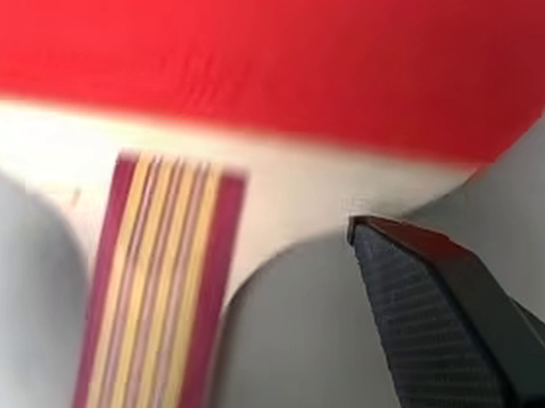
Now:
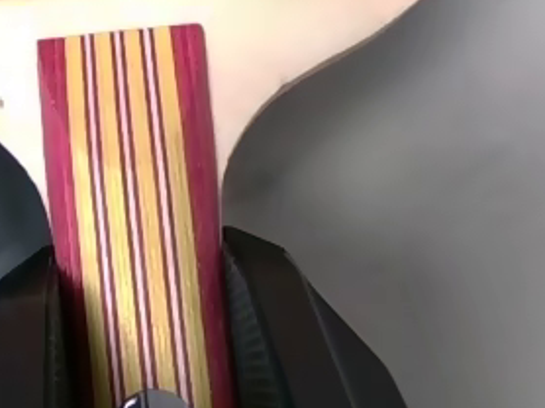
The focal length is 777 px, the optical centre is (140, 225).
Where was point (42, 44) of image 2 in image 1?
moved
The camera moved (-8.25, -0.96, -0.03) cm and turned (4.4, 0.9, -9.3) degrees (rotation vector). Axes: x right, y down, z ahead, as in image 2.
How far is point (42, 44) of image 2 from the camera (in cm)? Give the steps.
In image 1: it moved, so can't triangulate
Depth: about 12.0 cm
